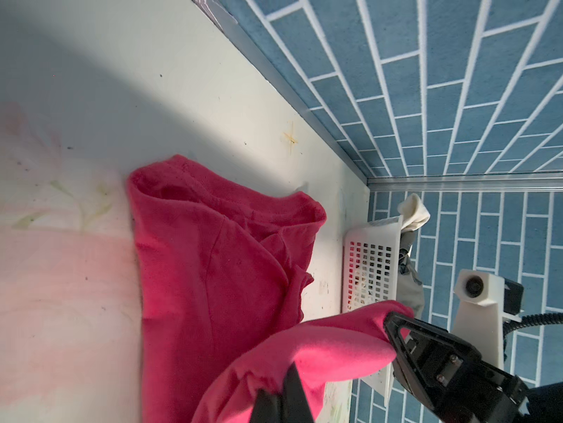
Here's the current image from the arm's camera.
Q: How much further from the lens than the point at [167, 335] is the white slotted basket located at [370, 263] (m)? Answer in JSON.
A: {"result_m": 0.303}
Q: From where this photo was taken, how far away is the point at [442, 206] (m)? Answer in JSON.
A: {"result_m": 0.663}
Q: What is the depth value of the point at [149, 375] (m)? Answer in JSON.
A: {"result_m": 0.142}
Q: Is it more than 0.07 m from the camera to the point at [140, 188]? Answer in JSON.
A: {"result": true}
Q: Are the camera and the point at [555, 111] separated by more than 0.2 m? Answer in JSON.
A: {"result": true}
Q: What's the spatial distance between the white slotted basket located at [370, 263] and the point at [145, 280] (m)? Answer in JSON.
A: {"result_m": 0.403}
Q: Check whether the distance from the camera to the point at [115, 68] is below 0.3 m. Answer in JSON.
A: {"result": true}
Q: Camera distance of the point at [145, 280] (m)? Answer in JSON.
A: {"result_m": 0.141}
